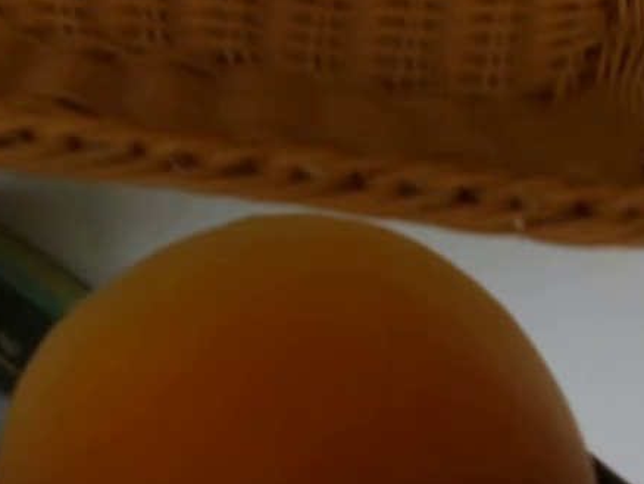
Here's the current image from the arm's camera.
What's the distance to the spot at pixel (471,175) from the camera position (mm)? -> 199 millimetres.
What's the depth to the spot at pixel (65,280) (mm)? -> 260 millimetres.
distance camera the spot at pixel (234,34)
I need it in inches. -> 9.9 inches.
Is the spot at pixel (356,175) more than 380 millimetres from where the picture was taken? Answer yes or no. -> No.
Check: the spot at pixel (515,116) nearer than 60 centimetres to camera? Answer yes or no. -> Yes.
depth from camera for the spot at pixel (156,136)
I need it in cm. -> 19.9 centimetres.
